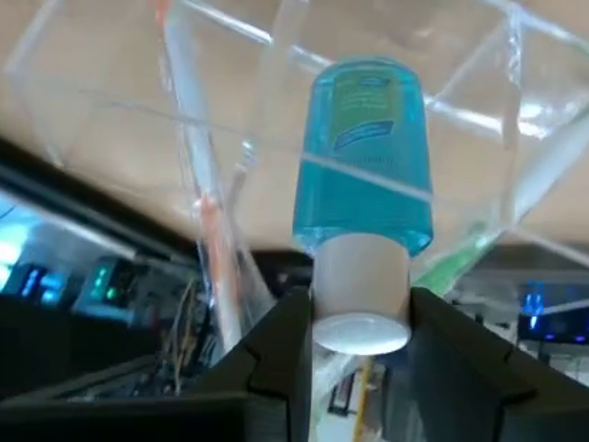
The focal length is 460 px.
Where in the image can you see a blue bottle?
(364, 156)

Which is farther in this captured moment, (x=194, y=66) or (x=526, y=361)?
(x=194, y=66)

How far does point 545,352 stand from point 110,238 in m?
2.30

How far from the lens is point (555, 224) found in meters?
0.27

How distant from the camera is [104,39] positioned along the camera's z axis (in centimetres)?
21.3

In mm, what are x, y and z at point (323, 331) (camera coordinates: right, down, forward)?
(6, 23, 98)

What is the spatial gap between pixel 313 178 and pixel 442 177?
0.508ft

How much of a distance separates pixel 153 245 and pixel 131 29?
29.1 cm

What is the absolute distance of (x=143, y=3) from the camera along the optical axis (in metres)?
0.19

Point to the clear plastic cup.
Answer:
[518, 120]

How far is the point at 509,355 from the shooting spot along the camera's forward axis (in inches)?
2.73

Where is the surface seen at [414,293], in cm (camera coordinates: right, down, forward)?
(2.6, 1.6, 10.0)

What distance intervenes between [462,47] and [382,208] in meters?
0.09

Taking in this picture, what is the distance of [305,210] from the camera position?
114 millimetres

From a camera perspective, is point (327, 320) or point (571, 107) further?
point (571, 107)

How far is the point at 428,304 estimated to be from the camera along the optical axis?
0.306ft

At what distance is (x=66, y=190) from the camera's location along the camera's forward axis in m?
0.39

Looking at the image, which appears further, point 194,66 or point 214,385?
point 194,66

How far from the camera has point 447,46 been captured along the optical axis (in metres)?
0.17
